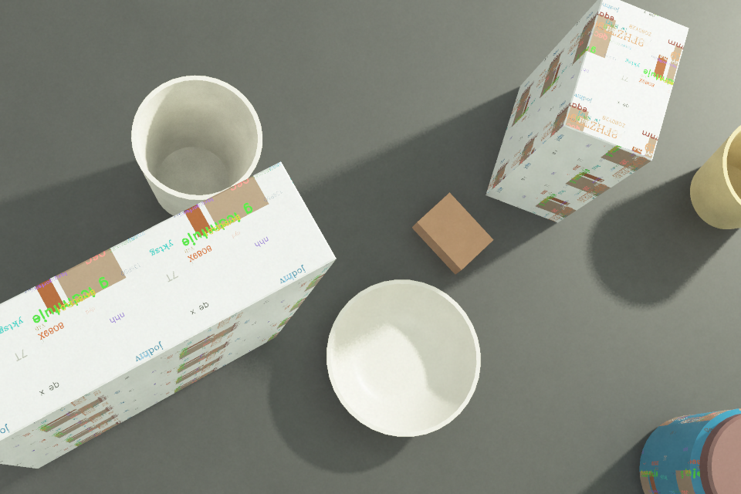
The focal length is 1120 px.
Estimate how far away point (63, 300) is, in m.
0.497
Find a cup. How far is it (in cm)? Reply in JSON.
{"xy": [195, 140], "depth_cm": 80.6}
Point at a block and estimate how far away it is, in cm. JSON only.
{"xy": [452, 233], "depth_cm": 82.5}
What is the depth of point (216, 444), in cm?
78.1
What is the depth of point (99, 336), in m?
0.496
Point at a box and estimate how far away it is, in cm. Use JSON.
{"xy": [589, 111], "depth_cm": 69.3}
